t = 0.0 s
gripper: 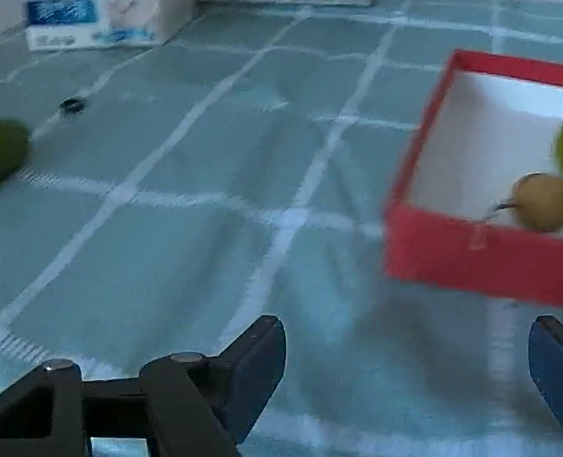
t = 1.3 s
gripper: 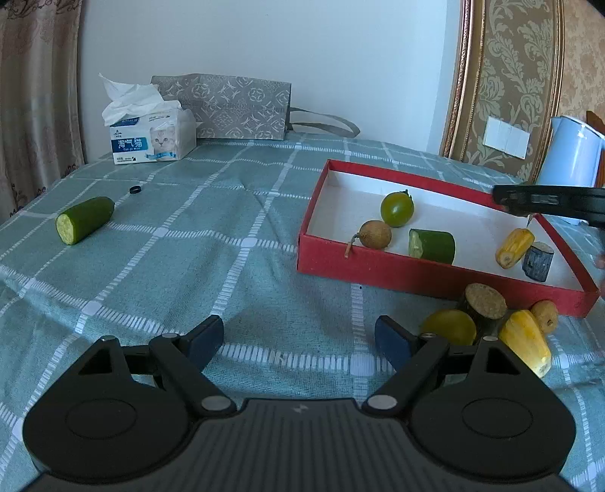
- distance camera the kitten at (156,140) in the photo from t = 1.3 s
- It's 37.9cm away.
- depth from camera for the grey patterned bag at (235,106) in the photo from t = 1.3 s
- Somewhere near 47.8cm.
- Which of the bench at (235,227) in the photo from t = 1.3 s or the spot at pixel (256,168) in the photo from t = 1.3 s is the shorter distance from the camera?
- The bench at (235,227) in the photo from t = 1.3 s is closest.
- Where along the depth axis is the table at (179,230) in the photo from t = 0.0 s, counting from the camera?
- Looks like 25.3cm.
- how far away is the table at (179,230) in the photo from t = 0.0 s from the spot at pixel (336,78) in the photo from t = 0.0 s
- It's about 19.1cm.
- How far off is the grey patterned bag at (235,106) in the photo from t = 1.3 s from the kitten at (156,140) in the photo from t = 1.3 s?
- Close to 17.4cm.
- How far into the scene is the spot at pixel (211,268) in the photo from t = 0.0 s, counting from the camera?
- The spot at pixel (211,268) in the photo from t = 0.0 s sits about 23.3cm away.
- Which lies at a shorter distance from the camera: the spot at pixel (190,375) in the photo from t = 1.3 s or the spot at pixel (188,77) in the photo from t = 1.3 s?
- The spot at pixel (190,375) in the photo from t = 1.3 s is nearer.
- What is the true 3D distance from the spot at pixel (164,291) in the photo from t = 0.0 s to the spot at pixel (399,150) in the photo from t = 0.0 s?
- ~15.2cm
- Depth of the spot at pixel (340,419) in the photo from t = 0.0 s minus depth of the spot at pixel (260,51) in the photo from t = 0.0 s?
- About -26.8cm.
